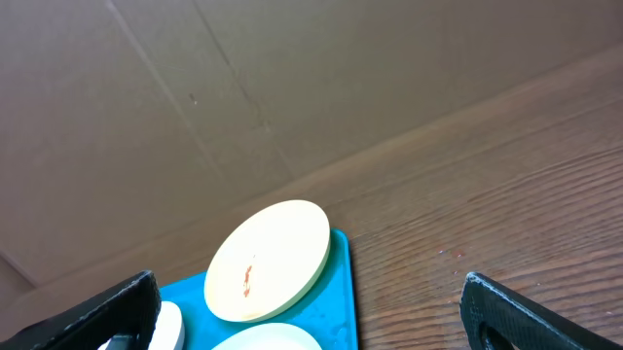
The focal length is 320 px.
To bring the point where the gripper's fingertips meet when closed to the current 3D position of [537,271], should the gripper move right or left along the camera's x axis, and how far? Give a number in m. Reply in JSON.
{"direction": "right", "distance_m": 0.189}

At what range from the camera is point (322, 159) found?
2.097 feet

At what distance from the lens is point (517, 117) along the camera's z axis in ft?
1.535

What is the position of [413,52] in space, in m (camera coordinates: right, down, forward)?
(0.180, -0.208, 0.542)

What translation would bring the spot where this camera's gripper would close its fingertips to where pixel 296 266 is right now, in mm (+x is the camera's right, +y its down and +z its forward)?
(-15, 82, 301)

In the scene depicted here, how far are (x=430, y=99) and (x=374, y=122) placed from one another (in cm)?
10.8

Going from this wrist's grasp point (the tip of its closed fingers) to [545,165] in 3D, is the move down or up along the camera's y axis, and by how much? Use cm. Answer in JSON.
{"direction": "up", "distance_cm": 4.4}

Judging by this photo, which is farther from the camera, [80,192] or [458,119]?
[80,192]

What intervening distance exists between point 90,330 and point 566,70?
0.686 metres

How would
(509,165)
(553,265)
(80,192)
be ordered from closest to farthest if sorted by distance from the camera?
1. (553,265)
2. (509,165)
3. (80,192)

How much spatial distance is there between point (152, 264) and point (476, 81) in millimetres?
708

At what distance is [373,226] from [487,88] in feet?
1.156

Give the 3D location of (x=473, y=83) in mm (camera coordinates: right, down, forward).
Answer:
(292, -161, 555)

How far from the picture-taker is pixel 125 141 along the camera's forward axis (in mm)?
654

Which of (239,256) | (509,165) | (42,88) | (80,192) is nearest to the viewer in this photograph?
(509,165)

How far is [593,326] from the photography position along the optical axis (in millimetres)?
210

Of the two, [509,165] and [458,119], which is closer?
[509,165]

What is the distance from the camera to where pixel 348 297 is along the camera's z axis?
1.064ft

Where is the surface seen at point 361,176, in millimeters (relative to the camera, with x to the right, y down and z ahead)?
(90, 5, 541)

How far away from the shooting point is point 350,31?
535 mm

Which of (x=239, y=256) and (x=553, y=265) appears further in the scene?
(x=239, y=256)

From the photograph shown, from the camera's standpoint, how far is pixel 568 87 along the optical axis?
47.1 cm

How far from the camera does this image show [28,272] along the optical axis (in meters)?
0.841

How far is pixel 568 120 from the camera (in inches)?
16.03

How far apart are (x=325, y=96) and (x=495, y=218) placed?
0.359 meters

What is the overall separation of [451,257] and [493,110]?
0.325 m

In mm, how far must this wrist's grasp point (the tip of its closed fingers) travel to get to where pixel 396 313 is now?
227
